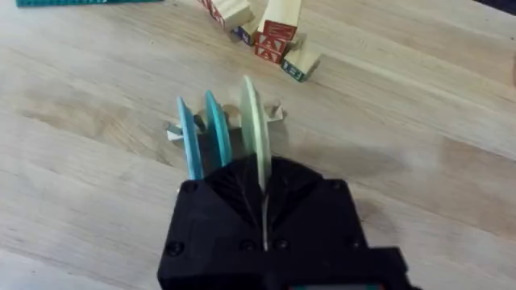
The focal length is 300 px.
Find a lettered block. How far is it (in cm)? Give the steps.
Position in the image: (270, 33)
Edges: (264, 13), (298, 21)
Span in the image = sqrt((298 - 264)**2 + (21 - 13)**2) = 35 px
Actual span ~ 3.0 cm
Depth = focal length * actual span / span in the image = 300 * 3.0 / 35 = 25.7 cm
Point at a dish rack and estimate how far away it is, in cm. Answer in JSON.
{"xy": [276, 113], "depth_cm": 33.6}
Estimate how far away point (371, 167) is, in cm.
34.1
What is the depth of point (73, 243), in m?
0.311
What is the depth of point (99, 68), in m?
0.330
